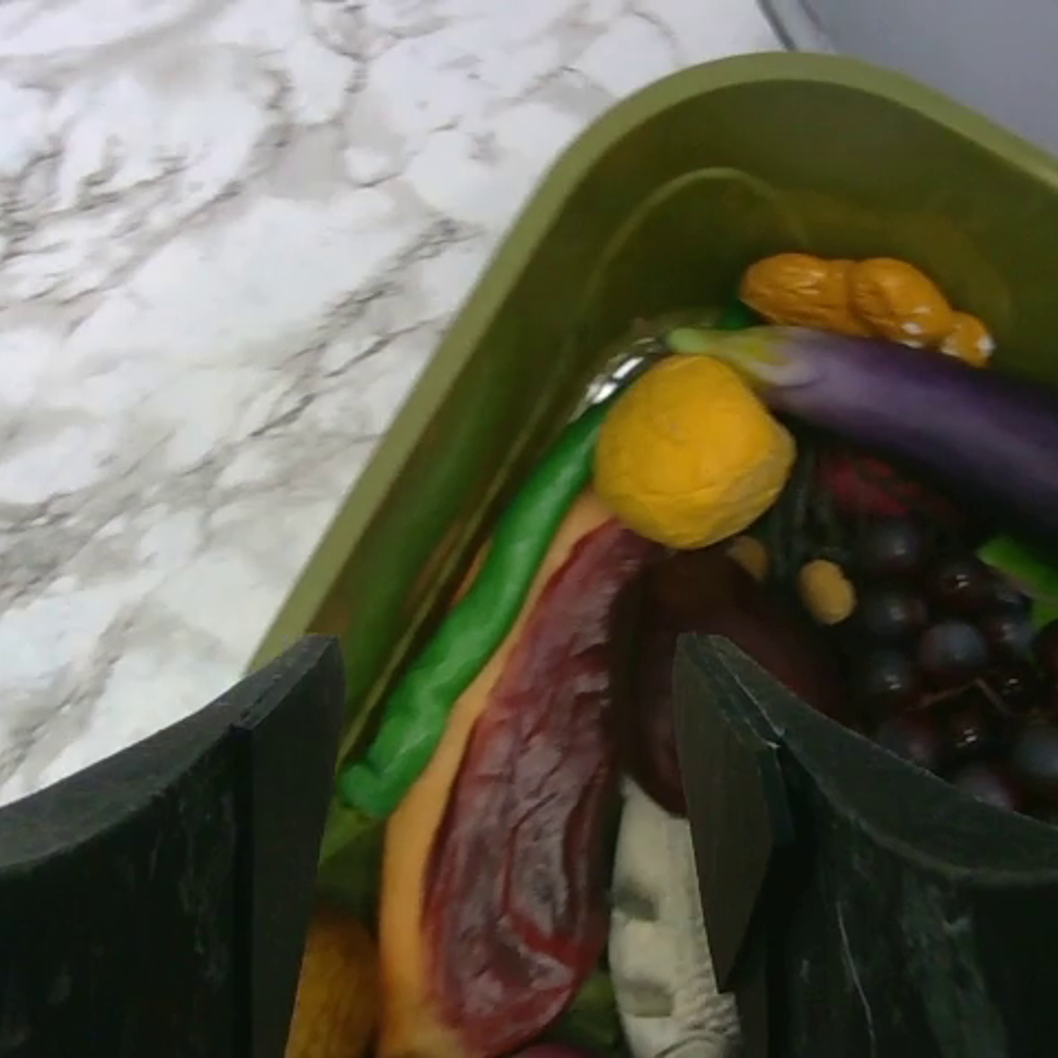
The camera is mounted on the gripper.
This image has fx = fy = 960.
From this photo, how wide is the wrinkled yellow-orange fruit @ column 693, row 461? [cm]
5.6 centimeters, roughly.
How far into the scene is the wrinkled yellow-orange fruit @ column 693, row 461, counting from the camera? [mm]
286 millimeters from the camera.
